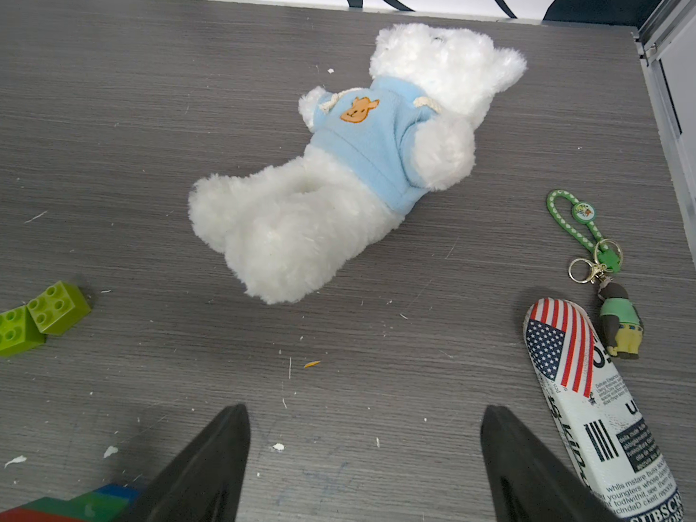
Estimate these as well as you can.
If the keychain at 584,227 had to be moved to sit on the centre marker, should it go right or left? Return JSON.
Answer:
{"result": "left"}
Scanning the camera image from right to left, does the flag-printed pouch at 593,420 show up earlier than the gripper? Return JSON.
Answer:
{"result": "yes"}
